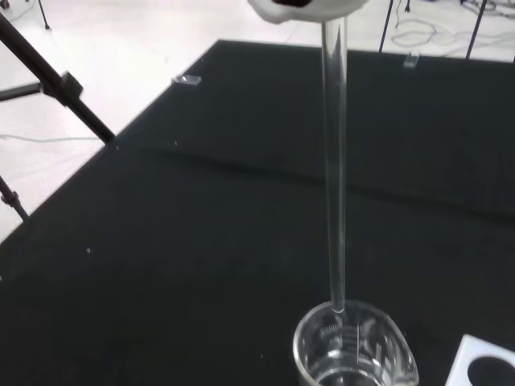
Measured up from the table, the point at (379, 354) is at 55mm.
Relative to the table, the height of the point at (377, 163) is 0mm.
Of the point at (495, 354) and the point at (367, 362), the point at (367, 362) is lower.
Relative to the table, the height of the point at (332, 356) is 39mm.
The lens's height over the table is 368mm.
